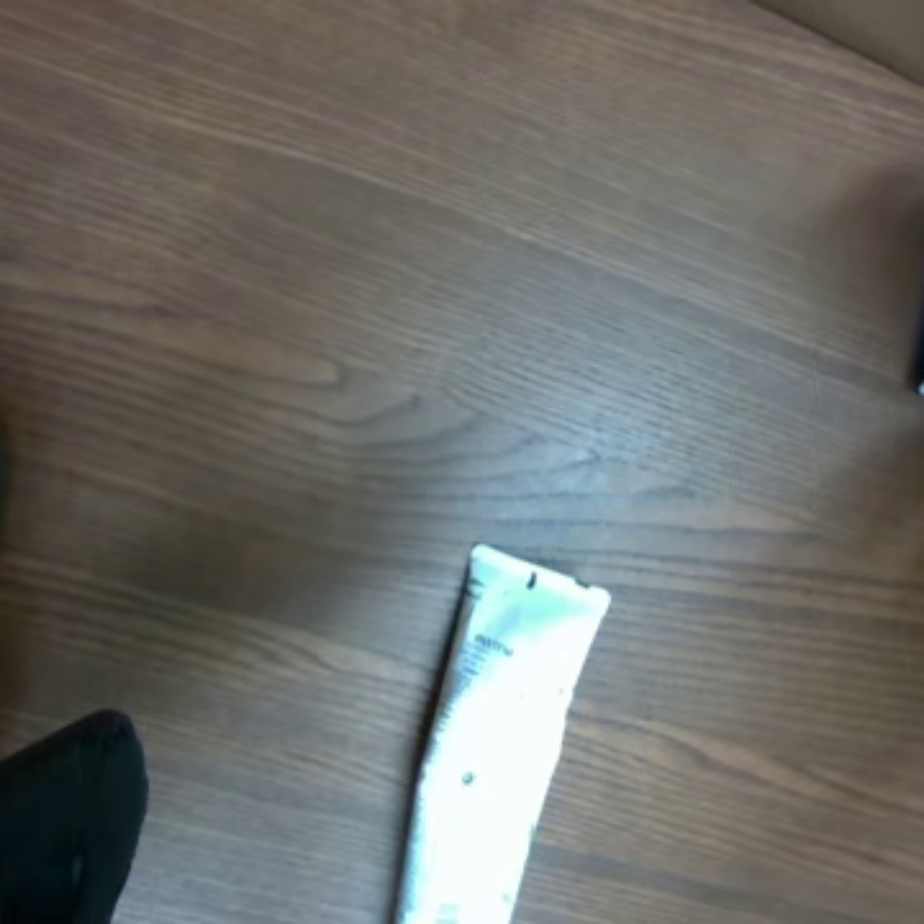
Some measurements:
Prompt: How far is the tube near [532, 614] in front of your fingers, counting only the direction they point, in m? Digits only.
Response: 0.250

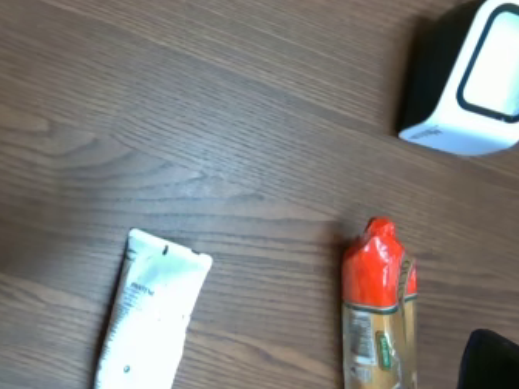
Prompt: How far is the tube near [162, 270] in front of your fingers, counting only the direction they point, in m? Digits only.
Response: 0.250

